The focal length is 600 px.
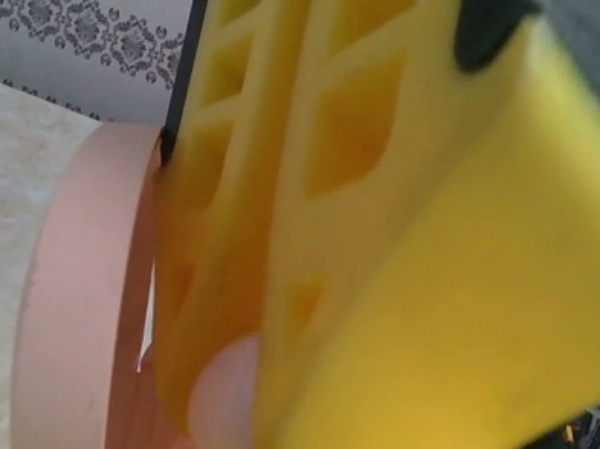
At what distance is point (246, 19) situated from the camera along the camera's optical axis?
72 millimetres

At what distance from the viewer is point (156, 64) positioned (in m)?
0.73

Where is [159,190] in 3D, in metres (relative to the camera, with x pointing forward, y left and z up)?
(0.077, 0.018, 0.004)

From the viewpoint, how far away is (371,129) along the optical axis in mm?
53

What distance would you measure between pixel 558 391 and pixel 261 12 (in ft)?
0.16

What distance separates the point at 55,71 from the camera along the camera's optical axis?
0.75 metres

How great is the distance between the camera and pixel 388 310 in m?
0.04

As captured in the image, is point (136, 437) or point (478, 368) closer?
point (478, 368)

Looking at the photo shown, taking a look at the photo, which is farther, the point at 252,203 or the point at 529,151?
the point at 252,203

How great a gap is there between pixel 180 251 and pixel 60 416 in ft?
0.07

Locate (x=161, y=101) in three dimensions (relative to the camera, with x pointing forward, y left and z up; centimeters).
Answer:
(75.2, 17.4, 15.2)

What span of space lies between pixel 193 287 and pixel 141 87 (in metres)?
0.73

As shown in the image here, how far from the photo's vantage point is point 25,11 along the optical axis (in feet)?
2.37

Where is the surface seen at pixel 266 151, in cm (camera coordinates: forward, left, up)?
(6.3, 0.4, 0.7)

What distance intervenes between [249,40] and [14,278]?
418 millimetres

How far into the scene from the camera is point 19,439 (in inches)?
2.14

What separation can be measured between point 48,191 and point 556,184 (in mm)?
557

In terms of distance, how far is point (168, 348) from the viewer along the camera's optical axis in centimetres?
6.5

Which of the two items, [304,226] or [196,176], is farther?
[196,176]

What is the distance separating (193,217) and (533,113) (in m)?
0.04

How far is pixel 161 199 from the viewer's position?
76mm
